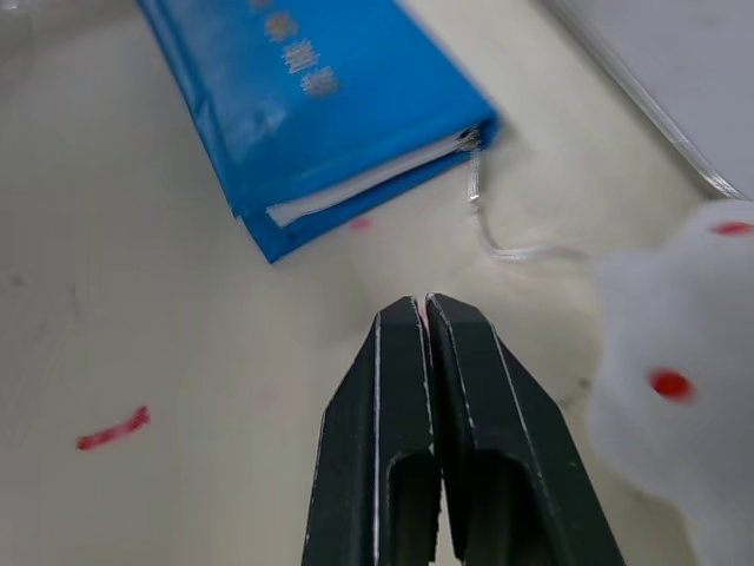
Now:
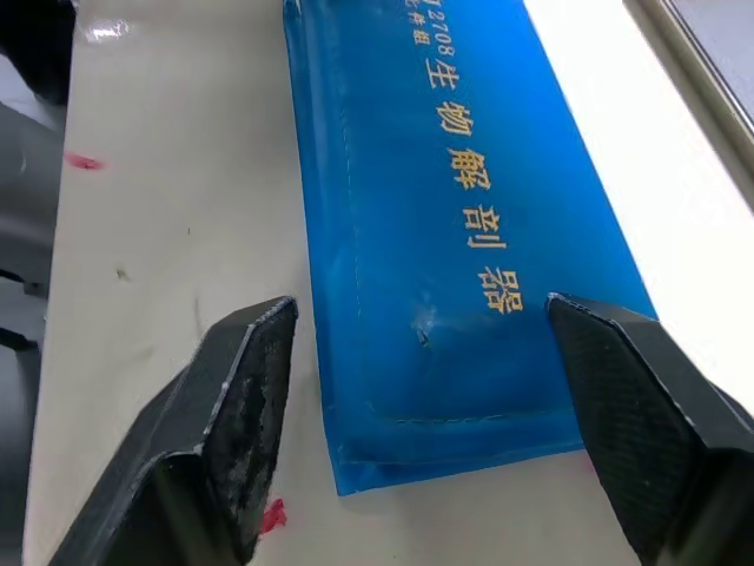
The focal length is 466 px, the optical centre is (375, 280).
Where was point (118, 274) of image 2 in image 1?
[15, 285]
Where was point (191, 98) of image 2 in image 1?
[52, 140]
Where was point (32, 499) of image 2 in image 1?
out of view
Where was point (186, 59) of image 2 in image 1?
[45, 111]
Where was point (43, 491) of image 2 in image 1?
out of view
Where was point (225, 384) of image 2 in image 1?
on the gripper
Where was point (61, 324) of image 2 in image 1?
out of view
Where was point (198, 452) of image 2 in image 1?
on the gripper
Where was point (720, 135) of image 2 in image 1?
out of view
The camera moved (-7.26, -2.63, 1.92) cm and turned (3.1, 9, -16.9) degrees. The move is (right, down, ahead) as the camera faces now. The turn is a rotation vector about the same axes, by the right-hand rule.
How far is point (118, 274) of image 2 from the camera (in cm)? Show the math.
In image 1: (15, 285)
Lens distortion: small
With the camera's turn undone = (15, 285) rotated by (-3.1, -9, 16.9) degrees = (-103, 180)
Parallax in x = -103 - 118 = -221 px
Pixels from centre = -103 - 375 = -478 px
Depth = (focal length × move right - pixels from centre × move ahead) / parallax = (466 × (-7.26) - (-478) × 1.92) / (-221) = (-3383.16 - (-917.76)) / (-221) = -2465.4 / (-221) = 11.2 cm
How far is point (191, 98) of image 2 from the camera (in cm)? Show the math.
In image 1: (52, 140)
Lens distortion: small
With the camera's turn undone = (52, 140) rotated by (-3.1, -9, 16.9) degrees = (0, 44)
Parallax in x = 0 - 191 = -191 px
Pixels from centre = 0 - 375 = -375 px
Depth = (focal length × move right - pixels from centre × move ahead) / parallax = (466 × (-7.26) - (-375) × 1.92) / (-191) = (-3383.16 - (-720)) / (-191) = -2663.16 / (-191) = 13.9 cm
